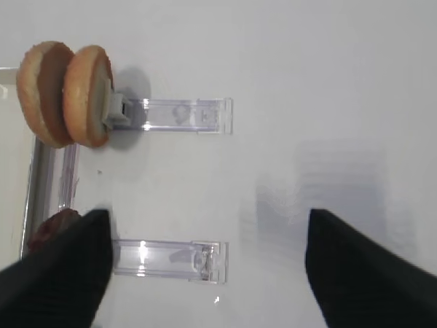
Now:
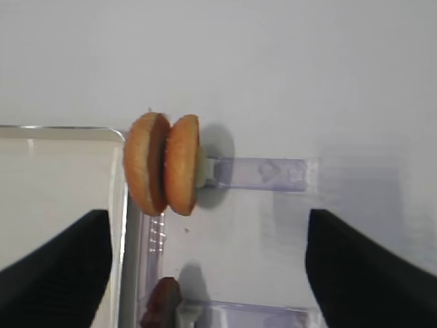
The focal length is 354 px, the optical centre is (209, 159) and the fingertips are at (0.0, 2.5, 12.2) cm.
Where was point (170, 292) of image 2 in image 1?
[69, 221]
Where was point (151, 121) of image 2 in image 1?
[48, 46]
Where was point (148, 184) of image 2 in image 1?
[39, 105]
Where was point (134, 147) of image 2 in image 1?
[26, 66]
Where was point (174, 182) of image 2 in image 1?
[69, 106]
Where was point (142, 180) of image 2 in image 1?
[33, 100]
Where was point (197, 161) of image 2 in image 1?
[100, 91]
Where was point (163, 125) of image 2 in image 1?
[64, 52]
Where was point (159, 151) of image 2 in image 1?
[58, 79]
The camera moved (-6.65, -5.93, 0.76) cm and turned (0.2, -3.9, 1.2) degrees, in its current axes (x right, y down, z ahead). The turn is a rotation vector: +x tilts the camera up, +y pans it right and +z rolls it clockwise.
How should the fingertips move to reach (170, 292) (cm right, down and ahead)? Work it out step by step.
Match in image 1: (69, 221)
Lens distortion: small
Without the rotation = (69, 221) rotated by (-0.2, 3.9, -1.2) degrees = (97, 223)
Shift in x = 97 - 170 = -73 px
Pixels from centre = 97 - 209 = -112 px
Depth = (focal length * move right - pixels from centre * move ahead) / shift = (354 * (-6.65) - (-112) * 0.76) / (-73) = (-2354.1 - (-85.12)) / (-73) = -2268.98 / (-73) = 31.1 cm
Right of the camera = (x - centre x) * depth / focal length = (170 - 209) * 31.1 / 354 = -3.4 cm
Down from the camera = (y - centre y) * depth / focal length = (292 - 159) * 31.1 / 354 = 11.7 cm
Offset = (right, down, depth) - fingertips = (-3.4, 11.7, 31.1) - (0.0, 2.5, 12.2) = (-3.4, 9.2, 18.9) cm
Between the fingers? no
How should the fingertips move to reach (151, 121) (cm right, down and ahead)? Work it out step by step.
Match in image 1: (48, 46)
Lens distortion: small
Without the rotation = (48, 46) rotated by (-0.2, 3.9, -1.2) degrees = (74, 54)
Shift in x = 74 - 151 = -77 px
Pixels from centre = 74 - 209 = -135 px
Depth = (focal length * move right - pixels from centre * move ahead) / shift = (354 * (-6.65) - (-135) * 0.76) / (-77) = (-2354.1 - (-102.6)) / (-77) = -2251.5 / (-77) = 29.2 cm
Right of the camera = (x - centre x) * depth / focal length = (151 - 209) * 29.2 / 354 = -4.8 cm
Down from the camera = (y - centre y) * depth / focal length = (121 - 159) * 29.2 / 354 = -3.1 cm
Offset = (right, down, depth) - fingertips = (-4.8, -3.1, 29.2) - (0.0, 2.5, 12.2) = (-4.8, -5.6, 17.0) cm
Between the fingers? no
